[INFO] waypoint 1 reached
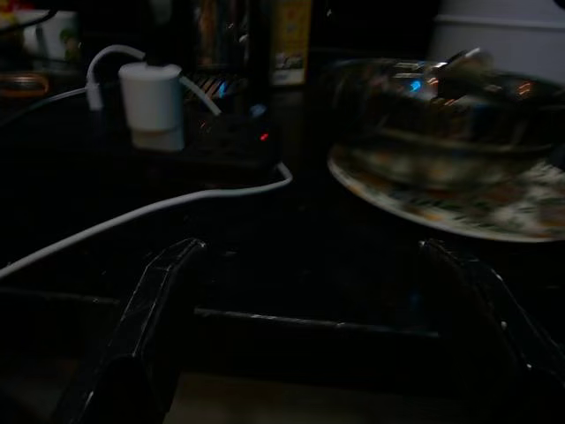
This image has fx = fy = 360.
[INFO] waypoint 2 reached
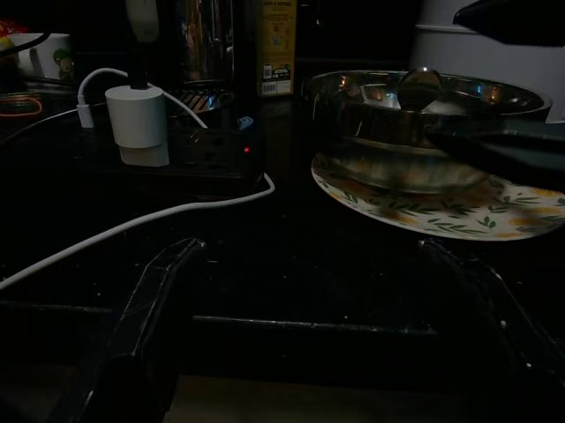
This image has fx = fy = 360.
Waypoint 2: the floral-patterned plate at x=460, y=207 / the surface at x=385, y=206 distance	5.2 centimeters
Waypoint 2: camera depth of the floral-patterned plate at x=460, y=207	24.3 centimeters
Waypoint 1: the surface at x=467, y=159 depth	23.2 centimeters
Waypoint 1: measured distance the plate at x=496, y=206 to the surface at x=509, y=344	20.6 centimeters
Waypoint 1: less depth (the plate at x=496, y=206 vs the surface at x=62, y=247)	the surface at x=62, y=247
